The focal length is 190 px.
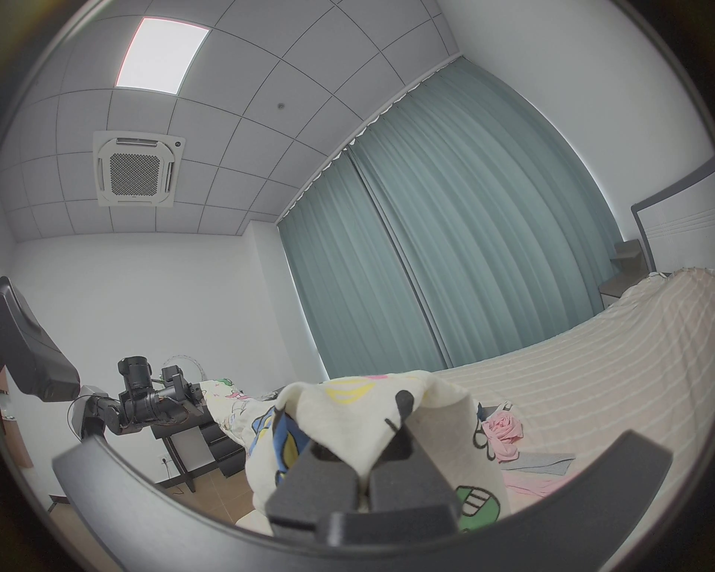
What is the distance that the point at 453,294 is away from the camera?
4.771ft

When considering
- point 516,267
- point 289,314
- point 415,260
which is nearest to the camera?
point 516,267

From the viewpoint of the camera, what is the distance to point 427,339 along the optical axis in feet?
5.23

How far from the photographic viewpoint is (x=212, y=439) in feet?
3.96

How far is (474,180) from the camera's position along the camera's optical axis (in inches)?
49.49

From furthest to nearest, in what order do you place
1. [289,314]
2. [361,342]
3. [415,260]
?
[289,314] > [361,342] > [415,260]

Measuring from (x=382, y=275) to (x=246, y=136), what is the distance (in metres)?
1.92

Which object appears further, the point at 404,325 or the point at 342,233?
the point at 342,233

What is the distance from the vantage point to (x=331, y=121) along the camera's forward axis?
1.63 metres

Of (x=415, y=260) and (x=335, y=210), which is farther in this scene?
(x=335, y=210)

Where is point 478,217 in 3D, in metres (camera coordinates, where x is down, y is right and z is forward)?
(-0.526, 0.932, 1.282)

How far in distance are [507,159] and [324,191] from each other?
1.95 meters

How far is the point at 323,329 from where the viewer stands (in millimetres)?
2425

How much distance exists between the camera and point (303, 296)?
2614 millimetres

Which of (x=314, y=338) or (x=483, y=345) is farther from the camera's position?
(x=314, y=338)

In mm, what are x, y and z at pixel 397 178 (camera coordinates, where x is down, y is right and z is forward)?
(-1006, 383, 1653)

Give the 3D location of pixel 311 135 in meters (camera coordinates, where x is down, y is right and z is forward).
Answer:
(-1.610, -0.487, 1.716)

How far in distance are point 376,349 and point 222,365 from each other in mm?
1793

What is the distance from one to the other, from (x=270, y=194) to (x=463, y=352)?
111.37 inches

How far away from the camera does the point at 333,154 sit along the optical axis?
2058 millimetres

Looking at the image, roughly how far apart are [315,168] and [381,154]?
91.3 centimetres

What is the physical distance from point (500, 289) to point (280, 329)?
7.622 ft

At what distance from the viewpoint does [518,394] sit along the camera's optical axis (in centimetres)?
60.0
